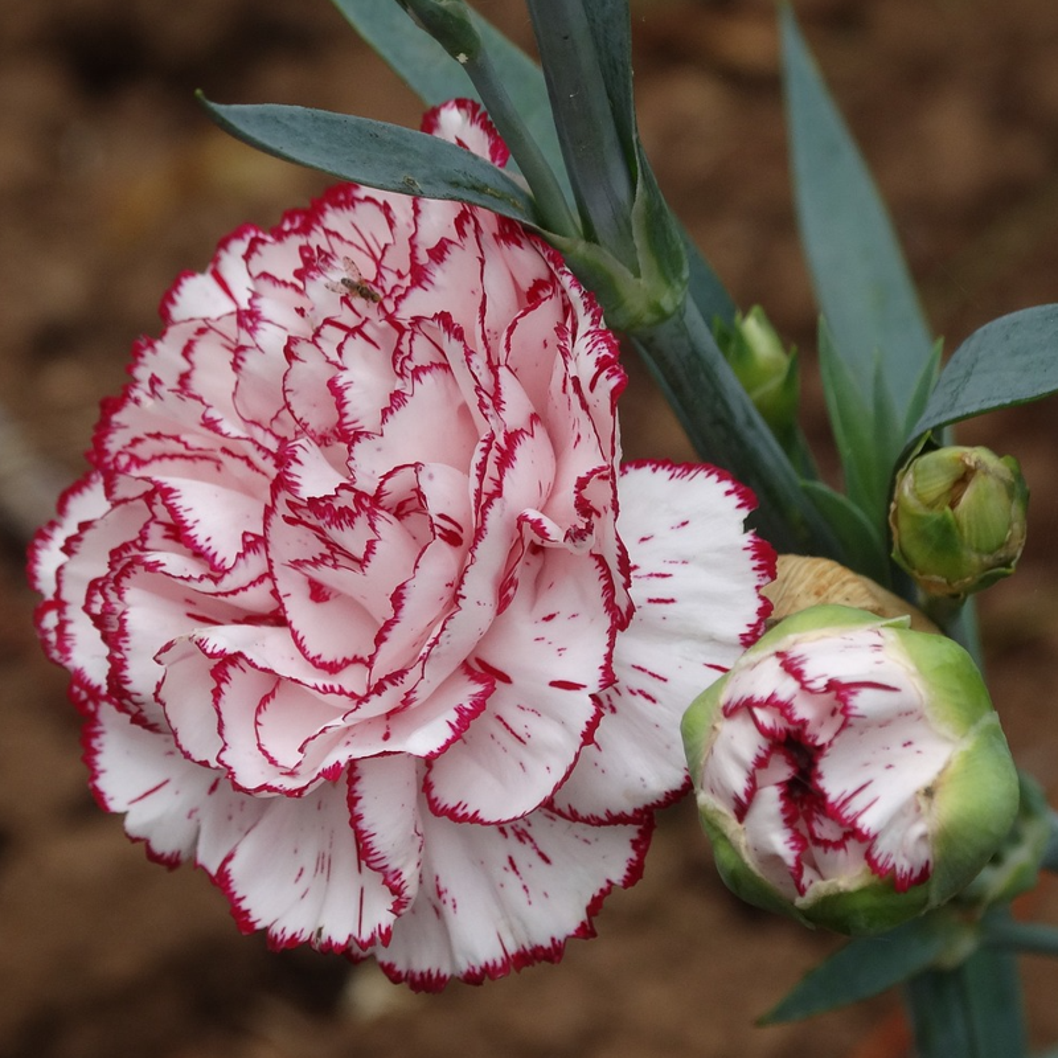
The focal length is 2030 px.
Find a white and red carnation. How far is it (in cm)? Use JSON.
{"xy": [389, 589], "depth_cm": 14.5}
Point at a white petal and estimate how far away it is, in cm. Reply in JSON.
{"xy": [668, 634], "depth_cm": 14.5}
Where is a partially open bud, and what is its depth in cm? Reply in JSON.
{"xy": [851, 770], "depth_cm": 13.6}
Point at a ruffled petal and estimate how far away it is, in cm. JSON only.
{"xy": [507, 895], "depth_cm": 15.2}
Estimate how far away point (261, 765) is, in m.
0.15
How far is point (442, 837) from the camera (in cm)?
15.2
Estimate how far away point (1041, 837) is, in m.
0.18
